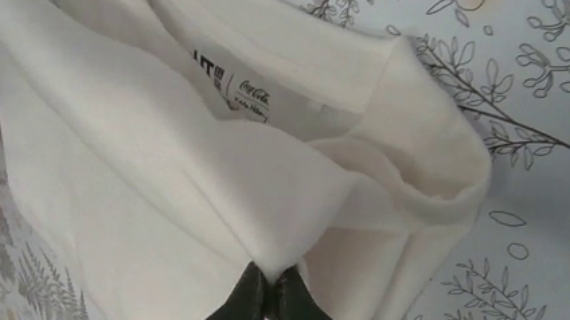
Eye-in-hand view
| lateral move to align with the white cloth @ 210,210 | Left 1.9 cm. |
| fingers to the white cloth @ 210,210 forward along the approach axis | 2.0 cm. |
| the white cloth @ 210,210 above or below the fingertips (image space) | Above. |
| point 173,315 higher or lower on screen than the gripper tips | Lower. |
